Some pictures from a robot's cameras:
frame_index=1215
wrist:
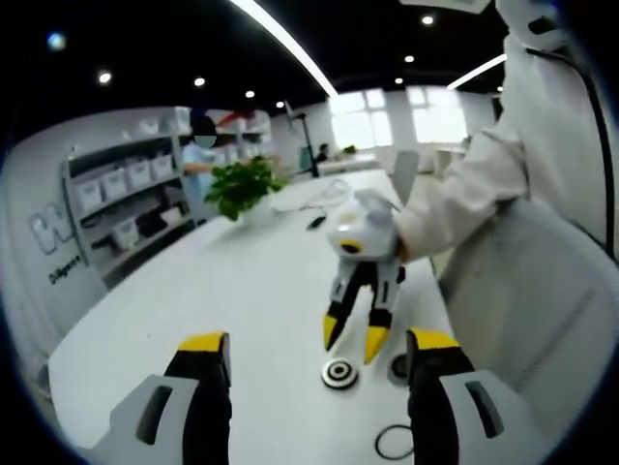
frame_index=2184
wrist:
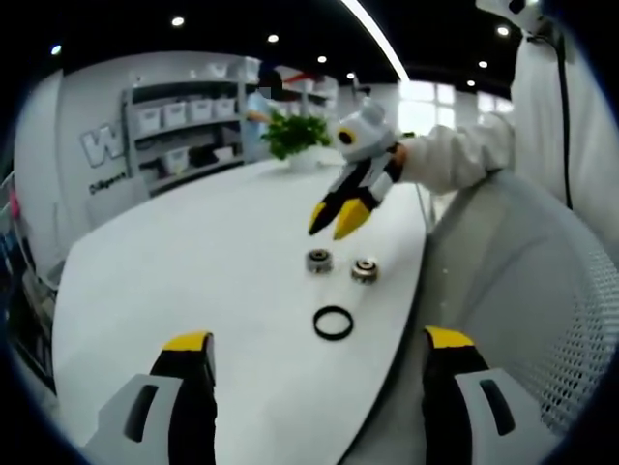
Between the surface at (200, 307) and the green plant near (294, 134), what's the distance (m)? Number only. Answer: 0.83
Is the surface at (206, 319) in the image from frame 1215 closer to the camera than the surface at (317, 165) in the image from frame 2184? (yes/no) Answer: yes
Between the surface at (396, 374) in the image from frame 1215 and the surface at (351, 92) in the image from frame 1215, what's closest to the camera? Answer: surface at (396, 374) in the image from frame 1215
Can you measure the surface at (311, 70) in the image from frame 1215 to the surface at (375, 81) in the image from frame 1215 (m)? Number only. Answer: 2.30
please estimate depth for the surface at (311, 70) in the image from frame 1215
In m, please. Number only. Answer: 2.67
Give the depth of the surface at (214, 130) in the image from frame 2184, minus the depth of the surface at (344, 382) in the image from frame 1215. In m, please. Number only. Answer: 2.21
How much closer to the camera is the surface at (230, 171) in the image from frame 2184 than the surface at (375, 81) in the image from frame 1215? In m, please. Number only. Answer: 2.72
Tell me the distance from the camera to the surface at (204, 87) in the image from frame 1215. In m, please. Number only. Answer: 2.65
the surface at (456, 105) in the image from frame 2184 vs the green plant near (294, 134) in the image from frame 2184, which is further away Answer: surface at (456, 105) in the image from frame 2184
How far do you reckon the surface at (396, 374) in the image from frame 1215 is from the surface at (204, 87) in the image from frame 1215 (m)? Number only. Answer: 4.37
